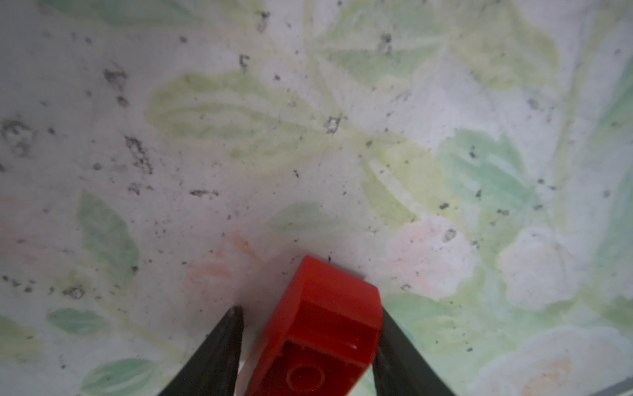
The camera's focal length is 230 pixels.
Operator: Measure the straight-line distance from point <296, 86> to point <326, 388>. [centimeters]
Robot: About 9.5 centimeters, straight-line.
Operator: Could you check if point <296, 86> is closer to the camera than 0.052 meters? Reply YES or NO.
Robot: NO.
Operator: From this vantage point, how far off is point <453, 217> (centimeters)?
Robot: Somewhere near 8.8 centimeters.
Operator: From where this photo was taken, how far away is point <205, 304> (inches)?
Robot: Around 3.6 inches.
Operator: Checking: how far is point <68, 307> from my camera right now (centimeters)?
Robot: I'd estimate 8.7 centimeters.
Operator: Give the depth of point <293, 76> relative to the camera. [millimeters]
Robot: Approximately 67 millimeters.
